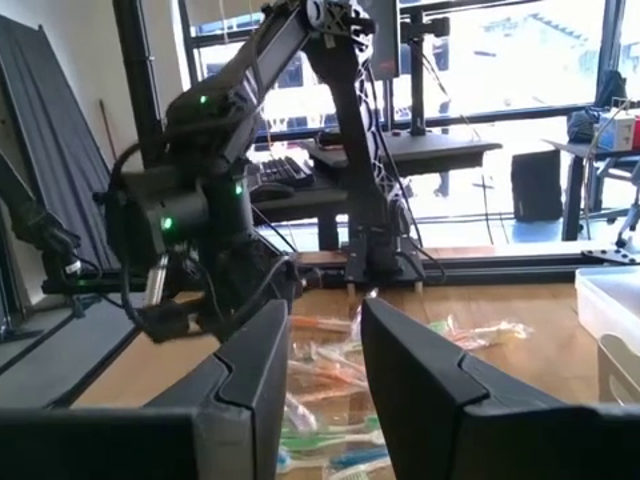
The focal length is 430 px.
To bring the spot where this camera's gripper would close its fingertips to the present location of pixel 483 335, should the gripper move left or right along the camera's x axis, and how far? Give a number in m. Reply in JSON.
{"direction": "right", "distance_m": 0.195}

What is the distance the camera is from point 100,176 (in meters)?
3.327

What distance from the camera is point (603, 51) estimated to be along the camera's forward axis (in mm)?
3303

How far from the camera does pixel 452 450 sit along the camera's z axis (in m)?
0.062

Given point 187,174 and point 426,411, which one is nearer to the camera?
point 426,411

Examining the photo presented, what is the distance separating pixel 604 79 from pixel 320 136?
2957 millimetres

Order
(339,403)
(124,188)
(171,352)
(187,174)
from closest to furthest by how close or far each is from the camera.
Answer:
(124,188), (187,174), (339,403), (171,352)

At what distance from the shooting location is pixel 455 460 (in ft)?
0.201

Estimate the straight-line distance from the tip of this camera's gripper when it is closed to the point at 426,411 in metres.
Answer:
0.043

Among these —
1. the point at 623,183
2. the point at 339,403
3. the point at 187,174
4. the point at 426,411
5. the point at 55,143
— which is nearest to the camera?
the point at 426,411

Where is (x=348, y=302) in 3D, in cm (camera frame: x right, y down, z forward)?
(4.3, 9.6, 67.2)

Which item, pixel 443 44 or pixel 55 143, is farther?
pixel 443 44

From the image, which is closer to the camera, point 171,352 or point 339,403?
point 339,403

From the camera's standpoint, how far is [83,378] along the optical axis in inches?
20.46

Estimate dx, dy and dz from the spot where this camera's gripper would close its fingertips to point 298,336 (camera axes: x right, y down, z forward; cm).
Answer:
(-3.3, 11.2, 47.3)

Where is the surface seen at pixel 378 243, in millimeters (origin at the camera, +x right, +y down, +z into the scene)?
(93, 5, 710)

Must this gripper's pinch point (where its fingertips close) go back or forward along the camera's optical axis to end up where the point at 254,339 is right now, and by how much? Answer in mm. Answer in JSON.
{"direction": "back", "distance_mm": 30}

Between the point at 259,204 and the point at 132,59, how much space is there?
20.37 inches

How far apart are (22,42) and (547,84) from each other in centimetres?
371.4

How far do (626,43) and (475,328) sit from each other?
3.657 metres

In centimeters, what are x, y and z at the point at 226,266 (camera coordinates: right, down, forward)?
(-8.5, 2.3, 38.5)

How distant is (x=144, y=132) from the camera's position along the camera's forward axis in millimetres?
673

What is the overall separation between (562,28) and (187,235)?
383.1 centimetres

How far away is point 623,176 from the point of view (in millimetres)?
3154

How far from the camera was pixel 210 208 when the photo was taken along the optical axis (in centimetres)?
37.0

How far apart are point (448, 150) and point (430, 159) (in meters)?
0.055

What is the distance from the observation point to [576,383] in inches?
18.11
